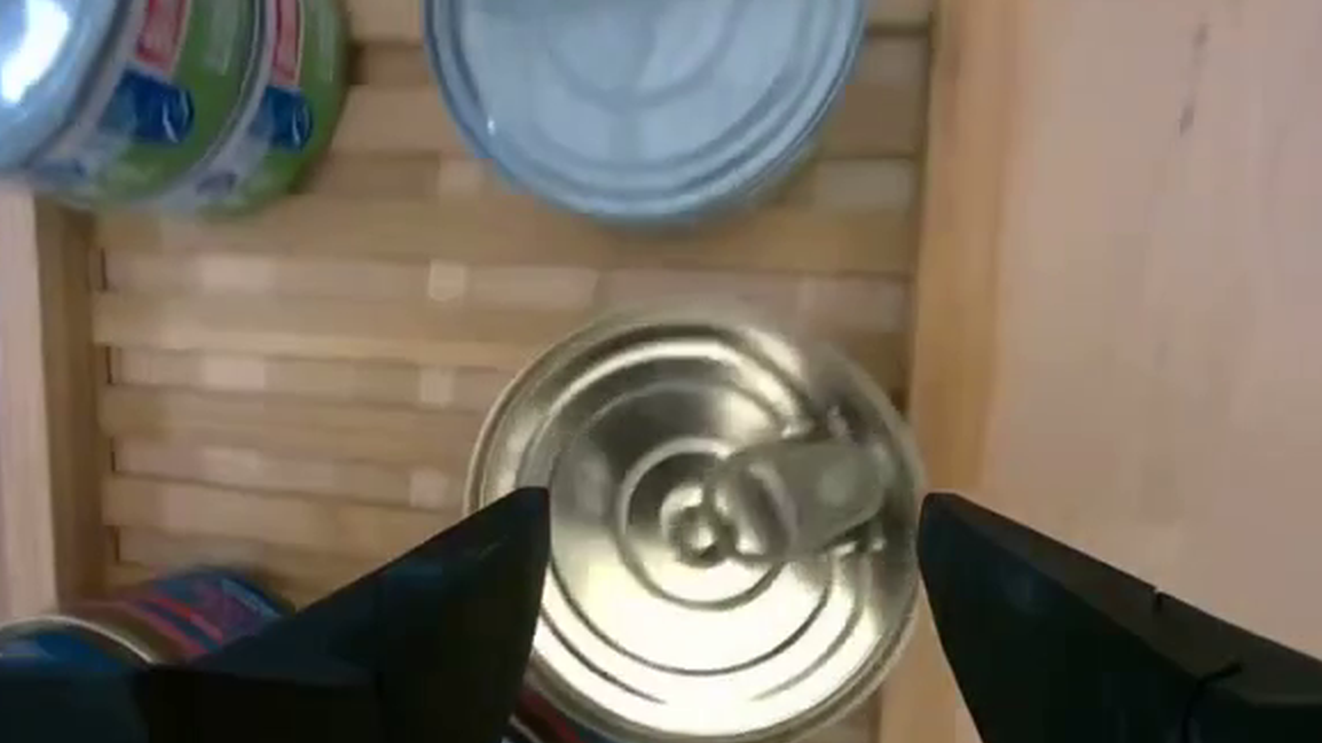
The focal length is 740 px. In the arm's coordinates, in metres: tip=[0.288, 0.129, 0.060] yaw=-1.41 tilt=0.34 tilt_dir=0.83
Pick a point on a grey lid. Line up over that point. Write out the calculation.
Grey lid: at (711, 650)
Spot straight below the gripper: (744, 508)
Gap right in the image ≈ -0.005 m
Gap up in the image ≈ -0.026 m
Image right, in the arm's axes = (cos(yaw), sin(yaw)) = (cos(-1.41), sin(-1.41)) = (0.160, -0.987)
Image up, in the arm's axes = (-sin(yaw), cos(yaw)) = (0.987, 0.160)
Move = gap right × image right + gap up × image up = -0.005 × (0.160, -0.987) + (-0.026) × (0.987, 0.160) = (-0.026, 0.001) m
Target = tip + move = (0.288, 0.129) + (-0.026, 0.001) = (0.262, 0.130) m
Length of the move = √((-0.026)² + 0.001²) = 0.026 m
Already lined up (within 0.02 m)? 0.026 ≥ 0.02, so no
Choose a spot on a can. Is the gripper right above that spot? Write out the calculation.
Can: at (640, 88)
Spot straight below the gripper: (744, 508)
Gap right in the image ≈ -0.019 m
Gap up in the image ≈ 0.070 m
Image right, in the arm's axes = (cos(yaw), sin(yaw)) = (cos(-1.41), sin(-1.41)) = (0.160, -0.987)
Image up, in the arm's axes = (-sin(yaw), cos(yaw)) = (0.987, 0.160)
Move = gap right × image right + gap up × image up = -0.019 × (0.160, -0.987) + 0.070 × (0.987, 0.160) = (0.066, 0.030) m
Target = tip + move = (0.288, 0.129) + (0.066, 0.030) = (0.354, 0.159) m
Length of the move = √(0.066² + 0.030²) = 0.072 m
Lined up (within 0.02 m)? 0.072 ≥ 0.02, so no
